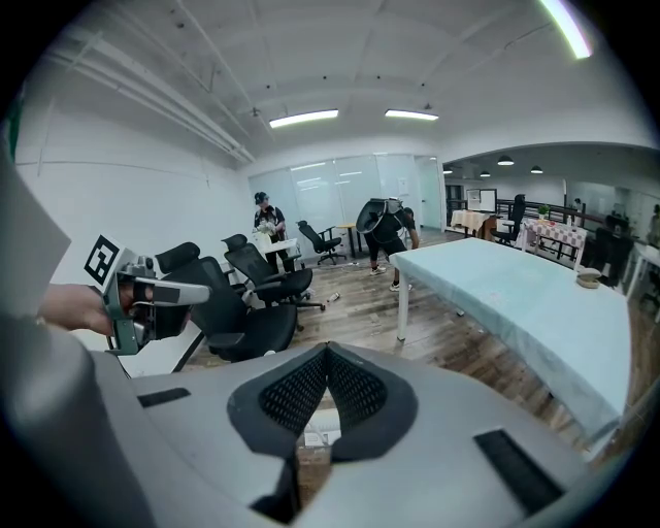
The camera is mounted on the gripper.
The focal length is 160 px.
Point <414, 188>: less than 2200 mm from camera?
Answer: nope
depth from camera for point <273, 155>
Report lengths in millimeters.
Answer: about 3114 mm
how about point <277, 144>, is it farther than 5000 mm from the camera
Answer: nope
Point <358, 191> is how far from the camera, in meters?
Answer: about 3.582 m
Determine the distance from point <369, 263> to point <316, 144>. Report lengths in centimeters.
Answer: about 305.4 cm
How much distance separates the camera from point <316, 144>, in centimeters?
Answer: about 313.9 cm
